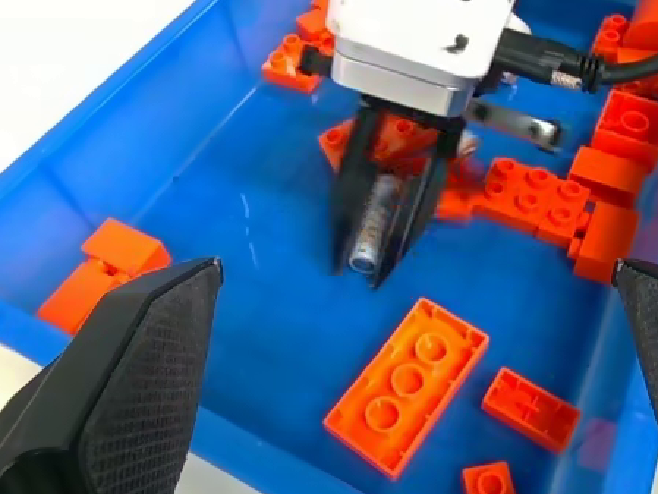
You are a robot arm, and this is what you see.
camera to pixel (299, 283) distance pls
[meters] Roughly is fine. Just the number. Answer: 0.24
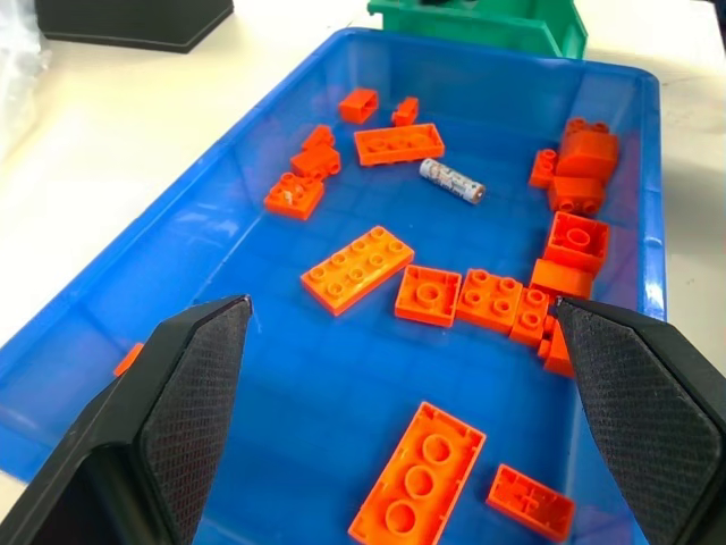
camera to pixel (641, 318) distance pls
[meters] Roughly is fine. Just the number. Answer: 0.08
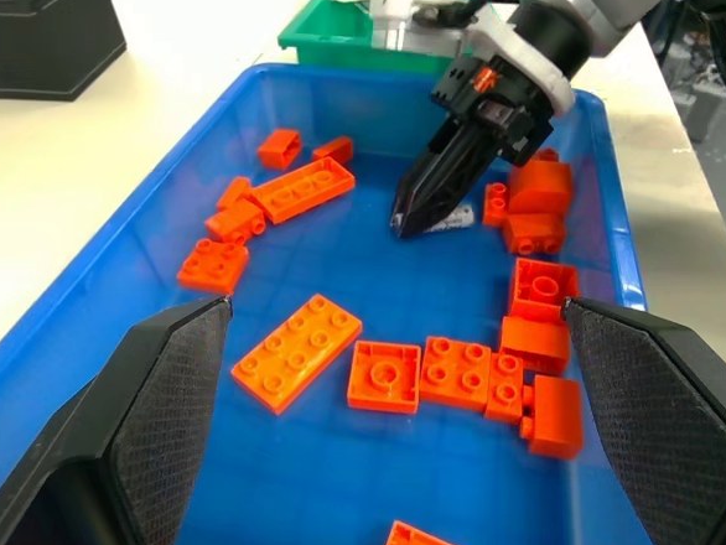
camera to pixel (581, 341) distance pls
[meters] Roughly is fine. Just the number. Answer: 0.10
